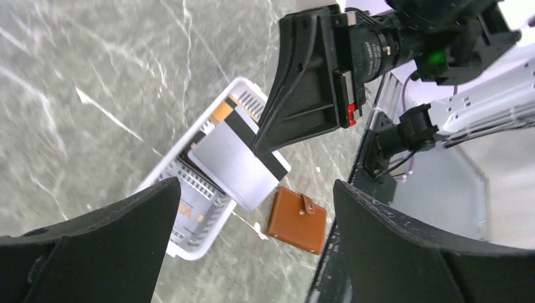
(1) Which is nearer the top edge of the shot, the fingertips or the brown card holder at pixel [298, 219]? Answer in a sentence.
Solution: The fingertips are closer to the top edge than the brown card holder at pixel [298, 219].
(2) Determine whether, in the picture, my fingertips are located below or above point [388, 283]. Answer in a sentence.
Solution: The fingertips appear above point [388, 283] in the picture.
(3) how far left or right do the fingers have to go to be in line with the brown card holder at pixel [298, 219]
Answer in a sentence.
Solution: With respect to the gripper tips, the lateral displacement of the brown card holder is 0.056 meters to the right.
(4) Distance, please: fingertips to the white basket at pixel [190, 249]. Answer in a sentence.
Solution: Distance from the claw tips to the white basket is estimated at 0.217 meters.
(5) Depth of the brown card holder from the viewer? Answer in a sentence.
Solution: The scene depth at the brown card holder is 0.441 meters.
